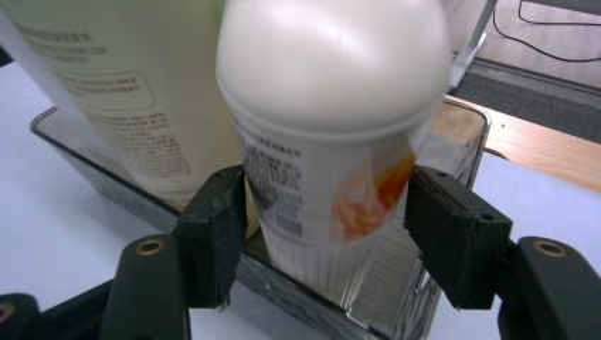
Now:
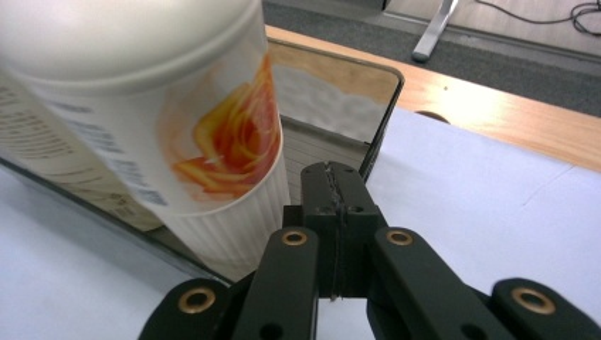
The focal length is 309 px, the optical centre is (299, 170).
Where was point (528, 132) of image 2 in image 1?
[593, 175]
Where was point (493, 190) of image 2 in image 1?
[567, 233]
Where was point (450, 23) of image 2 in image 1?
[477, 56]
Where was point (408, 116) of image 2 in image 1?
hidden
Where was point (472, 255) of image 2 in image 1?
hidden
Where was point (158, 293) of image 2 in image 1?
[231, 313]
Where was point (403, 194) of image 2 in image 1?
hidden
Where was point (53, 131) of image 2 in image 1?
[183, 152]
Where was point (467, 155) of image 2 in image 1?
[535, 195]
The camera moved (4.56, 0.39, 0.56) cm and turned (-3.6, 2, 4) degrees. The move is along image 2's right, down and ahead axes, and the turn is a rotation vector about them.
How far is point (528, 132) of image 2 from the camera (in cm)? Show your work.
Same point in image 1: (593, 175)
Lens distortion: small
Corrected for the turn = (593, 175) rotated by (3.6, -2, -4) degrees = (573, 136)
Disparity in x = 573 − 528 = 45 px
Pixels from centre = 573 − 299 = 274 px
Depth = (focal length × move right − pixels from centre × move ahead) ÷ disparity = (309 × 4.56 − 274 × 0.56) ÷ 45 = (1409.04 − 153.44) ÷ 45 = 1255.6 ÷ 45 = 27.9 cm
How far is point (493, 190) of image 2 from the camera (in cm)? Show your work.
Same point in image 1: (567, 233)
Lens distortion: small
Corrected for the turn = (567, 233) rotated by (3.6, -2, -4) degrees = (549, 194)
Disparity in x = 549 − 493 = 56 px
Pixels from centre = 549 − 299 = 250 px
Depth = (focal length × move right − pixels from centre × move ahead) ÷ disparity = (309 × 4.56 − 250 × 0.56) ÷ 56 = (1409.04 − 140) ÷ 56 = 1269.04 ÷ 56 = 22.7 cm
